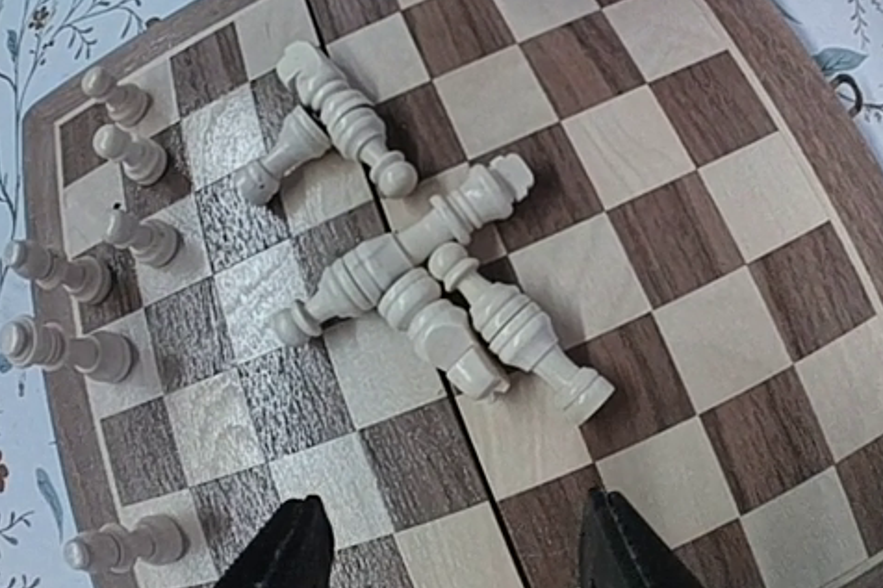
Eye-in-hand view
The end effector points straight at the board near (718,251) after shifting 74 mm right and 6 mm up.
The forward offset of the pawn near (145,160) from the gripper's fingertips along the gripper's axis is 126 mm.
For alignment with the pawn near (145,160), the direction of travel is left.
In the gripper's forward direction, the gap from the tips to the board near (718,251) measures 78 mm.
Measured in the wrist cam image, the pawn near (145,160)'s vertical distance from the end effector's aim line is 15 mm up.
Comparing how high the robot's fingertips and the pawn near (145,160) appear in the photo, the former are lower.
